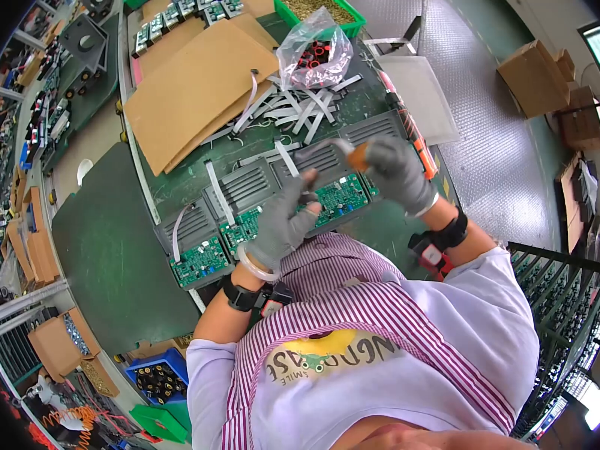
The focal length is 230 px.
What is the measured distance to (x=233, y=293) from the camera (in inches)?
11.70

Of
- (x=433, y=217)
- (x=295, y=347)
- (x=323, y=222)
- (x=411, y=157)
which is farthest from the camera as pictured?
(x=323, y=222)

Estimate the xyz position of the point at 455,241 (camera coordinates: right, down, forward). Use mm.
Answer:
(230, 25, 284)

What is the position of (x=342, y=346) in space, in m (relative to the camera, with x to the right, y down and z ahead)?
(0.045, 0.132, 0.223)

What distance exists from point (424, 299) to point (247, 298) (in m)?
0.23

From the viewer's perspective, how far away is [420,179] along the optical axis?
0.27 metres

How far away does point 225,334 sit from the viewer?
289mm

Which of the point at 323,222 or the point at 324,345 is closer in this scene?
the point at 324,345

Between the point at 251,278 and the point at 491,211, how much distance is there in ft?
6.11

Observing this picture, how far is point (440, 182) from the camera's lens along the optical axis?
4.209ft

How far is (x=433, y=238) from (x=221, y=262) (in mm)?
391

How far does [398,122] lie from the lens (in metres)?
0.45

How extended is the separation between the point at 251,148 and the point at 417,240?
1.314 ft

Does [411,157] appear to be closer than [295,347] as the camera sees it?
No

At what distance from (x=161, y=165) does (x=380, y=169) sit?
0.50 meters

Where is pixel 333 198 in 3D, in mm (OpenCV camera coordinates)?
(64, -52, 439)

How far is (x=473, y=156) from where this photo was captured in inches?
50.24

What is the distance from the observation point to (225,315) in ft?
0.96

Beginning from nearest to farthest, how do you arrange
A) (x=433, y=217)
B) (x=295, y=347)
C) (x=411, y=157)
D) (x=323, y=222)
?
(x=295, y=347) → (x=411, y=157) → (x=433, y=217) → (x=323, y=222)

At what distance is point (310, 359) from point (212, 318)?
16.1cm

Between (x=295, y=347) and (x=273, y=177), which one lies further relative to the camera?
(x=273, y=177)

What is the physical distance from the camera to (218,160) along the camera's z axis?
1.694 feet

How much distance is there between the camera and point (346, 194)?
1.431 feet
